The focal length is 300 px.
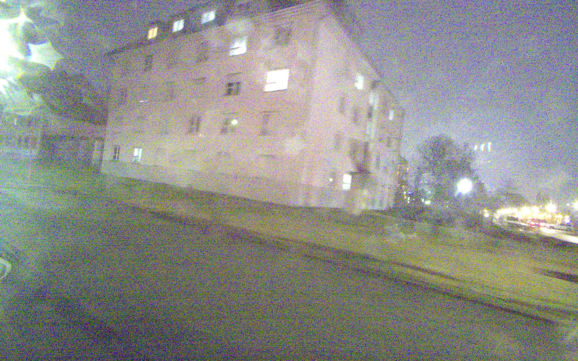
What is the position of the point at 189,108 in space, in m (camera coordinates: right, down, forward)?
(-7.89, -6.08, 23.29)

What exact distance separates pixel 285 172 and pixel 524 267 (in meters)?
12.3

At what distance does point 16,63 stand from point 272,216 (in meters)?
17.3

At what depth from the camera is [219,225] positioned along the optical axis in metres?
8.22

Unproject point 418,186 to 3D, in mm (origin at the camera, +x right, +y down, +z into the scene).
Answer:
(31381, -618, 72494)

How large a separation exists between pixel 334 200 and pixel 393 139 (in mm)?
15483

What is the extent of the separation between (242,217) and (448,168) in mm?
67873

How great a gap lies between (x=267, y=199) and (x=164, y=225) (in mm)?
10643

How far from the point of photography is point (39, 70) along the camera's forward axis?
679 inches

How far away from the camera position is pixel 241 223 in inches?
354

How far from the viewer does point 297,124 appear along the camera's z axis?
17.7 metres

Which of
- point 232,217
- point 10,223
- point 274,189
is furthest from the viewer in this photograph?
point 274,189

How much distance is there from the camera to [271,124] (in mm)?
18888

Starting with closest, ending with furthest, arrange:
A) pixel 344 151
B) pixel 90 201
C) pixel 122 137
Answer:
pixel 90 201 → pixel 344 151 → pixel 122 137

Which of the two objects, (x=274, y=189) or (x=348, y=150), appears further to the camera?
(x=348, y=150)

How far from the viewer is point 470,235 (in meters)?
16.8

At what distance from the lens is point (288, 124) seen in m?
18.1

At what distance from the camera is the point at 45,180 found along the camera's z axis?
15341 millimetres

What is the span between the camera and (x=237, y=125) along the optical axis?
66.8 feet

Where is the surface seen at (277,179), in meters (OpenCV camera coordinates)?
(-0.79, -0.54, 18.24)

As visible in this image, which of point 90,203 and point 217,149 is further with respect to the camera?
point 217,149

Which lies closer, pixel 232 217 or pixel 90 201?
pixel 232 217

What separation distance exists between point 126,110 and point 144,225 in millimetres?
25239
